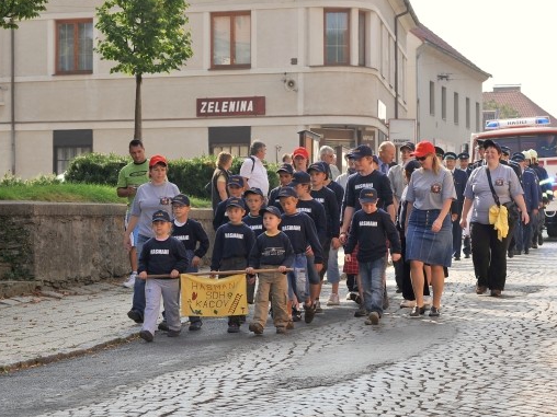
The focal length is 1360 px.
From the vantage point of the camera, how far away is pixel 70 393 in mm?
9254

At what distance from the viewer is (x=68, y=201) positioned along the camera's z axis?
1799cm

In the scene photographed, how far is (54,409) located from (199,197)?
17343 millimetres

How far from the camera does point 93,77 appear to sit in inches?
1614

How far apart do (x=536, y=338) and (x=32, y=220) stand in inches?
265

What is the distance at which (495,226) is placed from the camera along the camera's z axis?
1623cm

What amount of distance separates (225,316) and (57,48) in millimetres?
29340

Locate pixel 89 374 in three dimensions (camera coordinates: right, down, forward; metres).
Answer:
(-1.43, 1.26, 10.23)

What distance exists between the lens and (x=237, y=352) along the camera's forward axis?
443 inches

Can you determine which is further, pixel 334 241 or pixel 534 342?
pixel 334 241

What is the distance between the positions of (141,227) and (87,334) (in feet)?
6.75

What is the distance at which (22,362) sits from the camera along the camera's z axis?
10.8m

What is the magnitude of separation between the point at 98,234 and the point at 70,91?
2410cm

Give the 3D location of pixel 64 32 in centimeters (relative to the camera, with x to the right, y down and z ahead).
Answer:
(-651, -537, 4123)

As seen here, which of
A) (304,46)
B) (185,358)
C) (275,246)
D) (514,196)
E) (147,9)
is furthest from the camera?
(304,46)

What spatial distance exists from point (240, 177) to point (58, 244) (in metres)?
2.89

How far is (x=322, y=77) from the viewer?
130 feet

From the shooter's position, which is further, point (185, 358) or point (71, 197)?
point (71, 197)

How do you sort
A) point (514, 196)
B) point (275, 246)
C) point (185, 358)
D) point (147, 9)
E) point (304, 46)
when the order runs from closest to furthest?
point (185, 358)
point (275, 246)
point (514, 196)
point (147, 9)
point (304, 46)

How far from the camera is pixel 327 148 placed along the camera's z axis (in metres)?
17.8

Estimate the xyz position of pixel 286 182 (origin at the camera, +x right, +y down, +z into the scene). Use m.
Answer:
(0.09, -0.30, 15.46)

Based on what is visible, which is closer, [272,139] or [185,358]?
[185,358]

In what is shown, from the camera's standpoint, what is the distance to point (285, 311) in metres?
12.7
